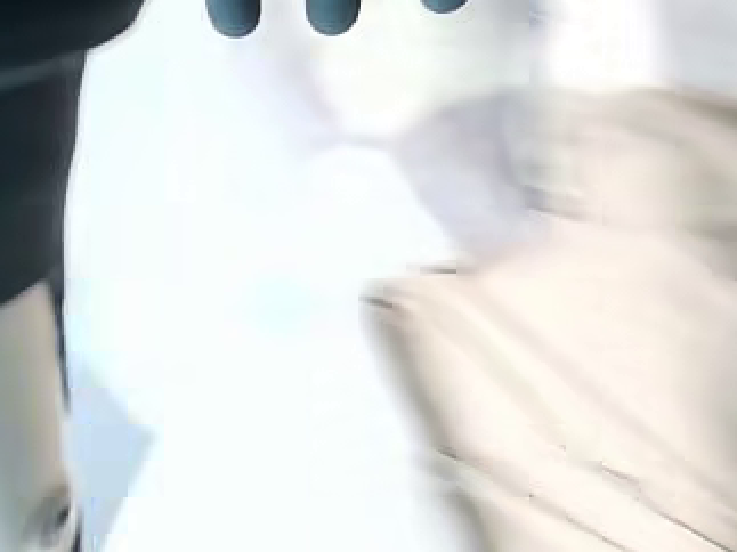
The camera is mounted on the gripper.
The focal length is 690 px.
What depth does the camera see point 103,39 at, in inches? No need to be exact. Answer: 2 in.
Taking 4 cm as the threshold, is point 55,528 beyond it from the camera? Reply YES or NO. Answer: YES.
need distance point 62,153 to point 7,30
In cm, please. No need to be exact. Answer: 2 cm.
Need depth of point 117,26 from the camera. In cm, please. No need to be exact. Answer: 6 cm.
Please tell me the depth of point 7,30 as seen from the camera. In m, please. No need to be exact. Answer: 0.05 m.
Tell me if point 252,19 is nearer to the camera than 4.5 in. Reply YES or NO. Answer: NO.
